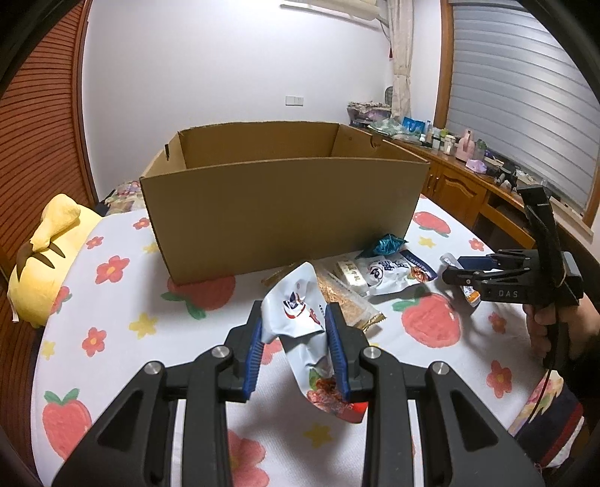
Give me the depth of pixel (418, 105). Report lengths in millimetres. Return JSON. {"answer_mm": 1582}
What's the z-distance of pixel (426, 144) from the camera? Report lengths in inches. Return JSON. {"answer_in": 57.7}
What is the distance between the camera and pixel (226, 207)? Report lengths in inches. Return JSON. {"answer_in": 7.2}
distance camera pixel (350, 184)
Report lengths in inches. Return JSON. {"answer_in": 8.3}
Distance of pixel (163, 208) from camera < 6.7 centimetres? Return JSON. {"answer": false}
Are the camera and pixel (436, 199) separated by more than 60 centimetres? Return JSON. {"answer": true}
